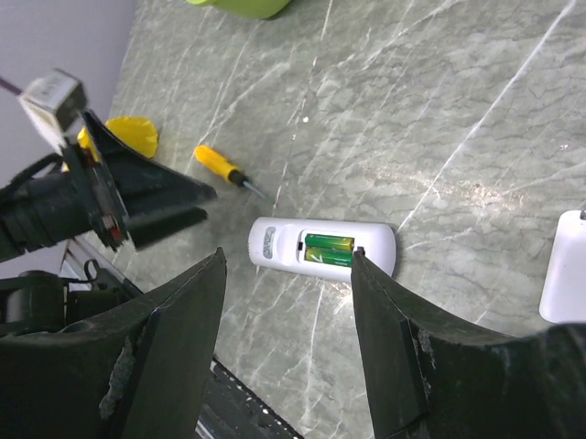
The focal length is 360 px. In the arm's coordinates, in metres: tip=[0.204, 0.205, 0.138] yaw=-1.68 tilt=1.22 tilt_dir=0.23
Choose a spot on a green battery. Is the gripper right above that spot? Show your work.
Green battery: pixel (320, 241)
Spot straight below the gripper: (423, 275)
Gap right in the picture: about -0.069 m
Gap up in the picture: about 0.027 m
Picture right, in the arm's axes = (cos(yaw), sin(yaw)) = (cos(-1.68), sin(-1.68)) = (-0.109, -0.994)
Picture up, in the arm's axes = (-sin(yaw), cos(yaw)) = (0.994, -0.109)
Move = gap right * picture right + gap up * picture up = -0.069 * (-0.109, -0.994) + 0.027 * (0.994, -0.109) = (0.034, 0.066) m
Goal = tip + move = (0.204, 0.205) + (0.034, 0.066) = (0.238, 0.271) m
Length of the move = sqrt(0.034^2 + 0.066^2) = 0.074 m
Lined up (within 0.02 m)? 0.074 >= 0.02, so no
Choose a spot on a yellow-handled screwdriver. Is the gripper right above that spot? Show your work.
Yellow-handled screwdriver: pixel (206, 155)
Spot straight below the gripper: (423, 275)
Gap right in the picture: about -0.232 m
Gap up in the picture: about 0.140 m
Picture right, in the arm's axes = (cos(yaw), sin(yaw)) = (cos(-1.68), sin(-1.68)) = (-0.109, -0.994)
Picture up, in the arm's axes = (-sin(yaw), cos(yaw)) = (0.994, -0.109)
Move = gap right * picture right + gap up * picture up = -0.232 * (-0.109, -0.994) + 0.140 * (0.994, -0.109) = (0.164, 0.215) m
Goal = tip + move = (0.204, 0.205) + (0.164, 0.215) = (0.368, 0.420) m
Length of the move = sqrt(0.164^2 + 0.215^2) = 0.270 m
Lined up (within 0.02 m)? 0.270 >= 0.02, so no
